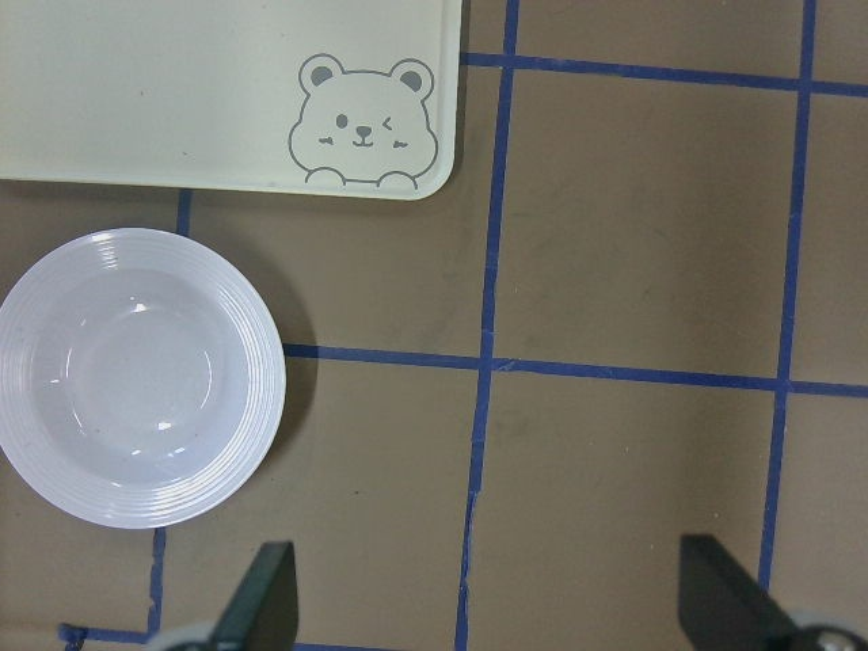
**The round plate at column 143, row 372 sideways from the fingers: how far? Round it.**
0.24m left.

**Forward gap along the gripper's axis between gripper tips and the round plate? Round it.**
Looks like 0.33m.

